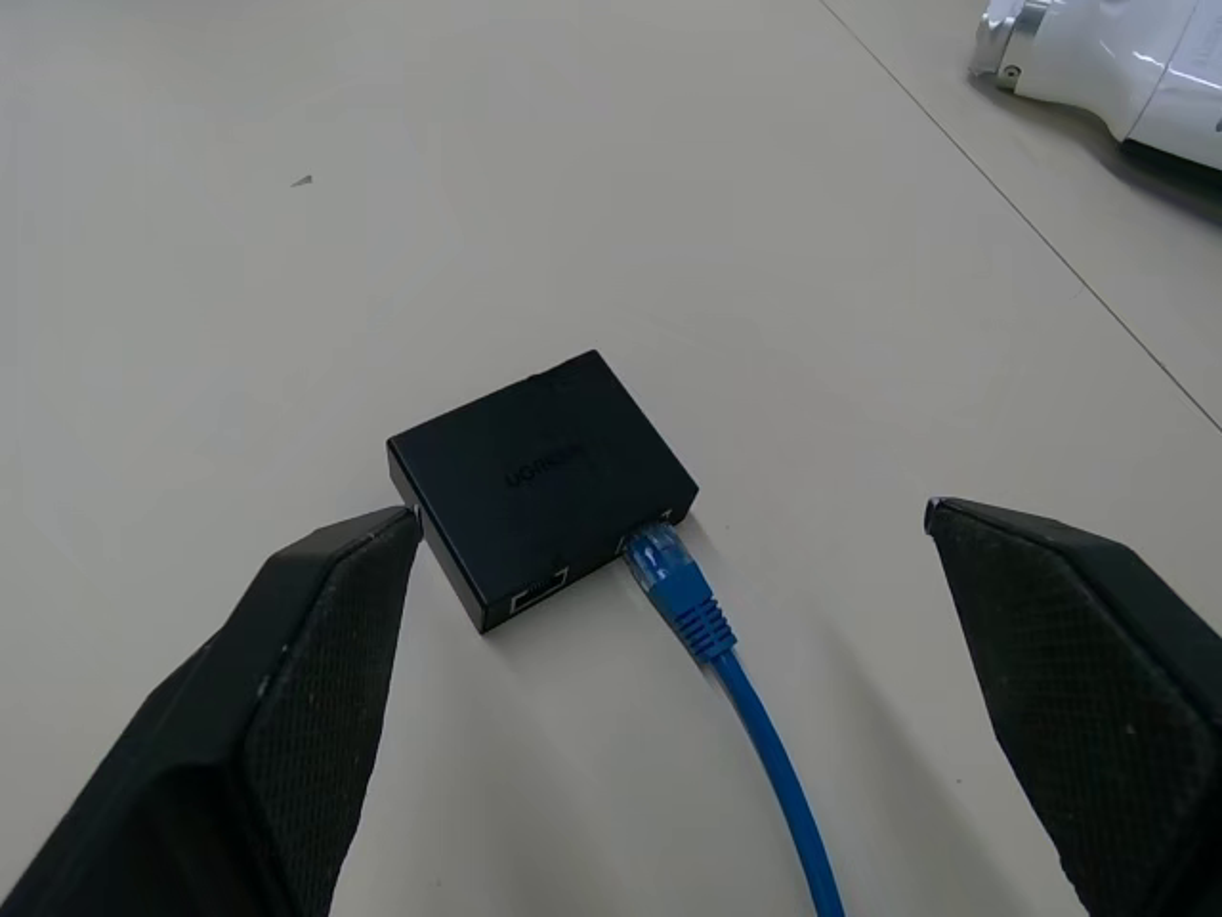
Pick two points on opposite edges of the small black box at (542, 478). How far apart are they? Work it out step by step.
Real size ~ 4.5 cm
Edge pixels: (493, 393), (593, 567)
Size in pixels = sqrt((593 - 493)**2 + (567 - 393)**2) = 201 px
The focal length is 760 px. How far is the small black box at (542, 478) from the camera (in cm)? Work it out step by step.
Depth = focal length * real size / size in pixels = 760 * 4.5 / 201 = 17.0 cm
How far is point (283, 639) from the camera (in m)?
0.065
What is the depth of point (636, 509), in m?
0.163
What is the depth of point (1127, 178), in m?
0.285
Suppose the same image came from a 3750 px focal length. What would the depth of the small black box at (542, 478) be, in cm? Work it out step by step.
Depth = focal length * real size / size in pixels = 3750 * 4.5 / 201 = 84.0 cm
